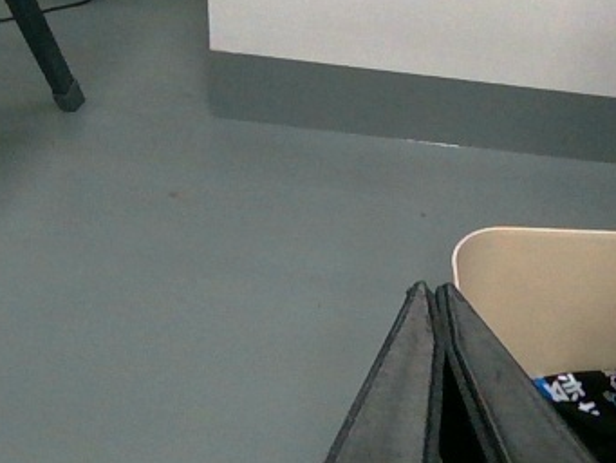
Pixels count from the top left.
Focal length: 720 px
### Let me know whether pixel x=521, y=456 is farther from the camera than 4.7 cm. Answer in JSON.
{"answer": true}

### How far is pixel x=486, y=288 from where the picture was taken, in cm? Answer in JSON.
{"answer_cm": 65.3}

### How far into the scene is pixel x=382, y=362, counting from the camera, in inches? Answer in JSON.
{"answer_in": 3.2}

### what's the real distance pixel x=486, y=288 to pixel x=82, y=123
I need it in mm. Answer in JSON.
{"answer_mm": 790}

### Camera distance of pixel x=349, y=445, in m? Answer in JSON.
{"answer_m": 0.070}

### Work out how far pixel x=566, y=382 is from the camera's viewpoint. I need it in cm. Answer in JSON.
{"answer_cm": 71.8}

